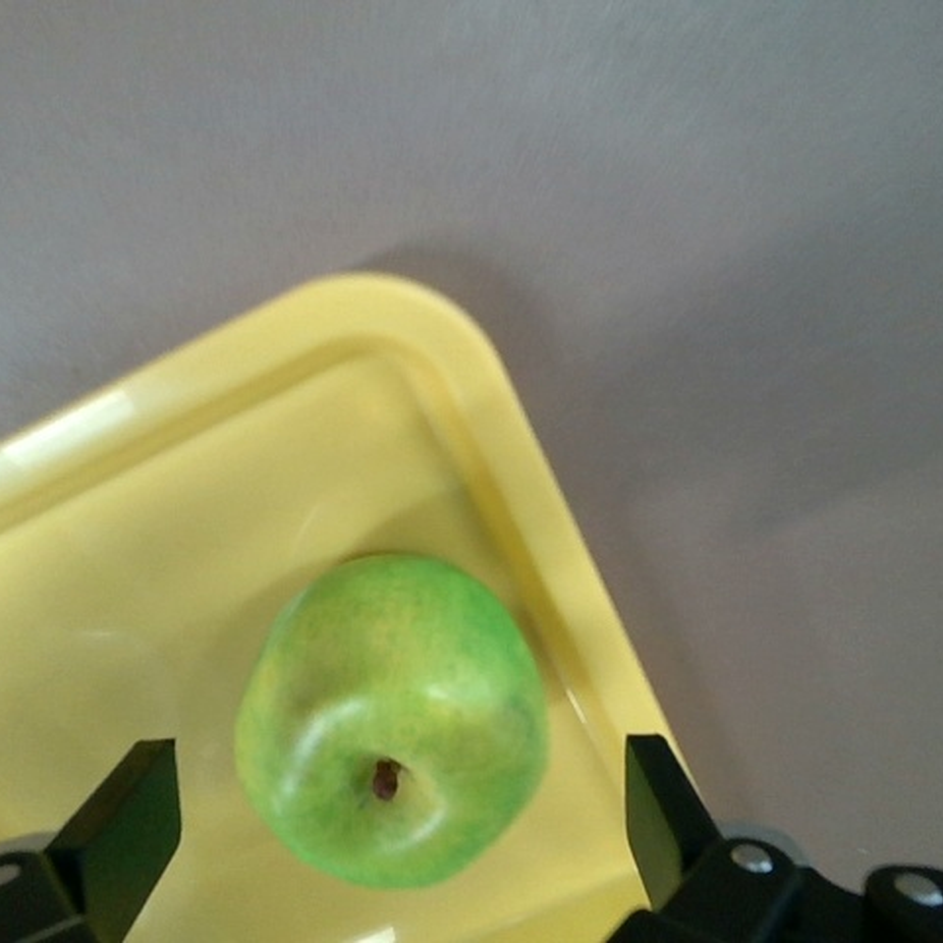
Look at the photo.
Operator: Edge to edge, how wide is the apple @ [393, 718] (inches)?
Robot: 3.1 inches.
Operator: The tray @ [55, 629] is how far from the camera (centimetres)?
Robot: 23.2 centimetres.
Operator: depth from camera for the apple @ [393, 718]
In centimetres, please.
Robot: 17.4 centimetres.
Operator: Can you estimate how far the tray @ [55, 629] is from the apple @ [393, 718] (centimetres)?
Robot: 12.3 centimetres.
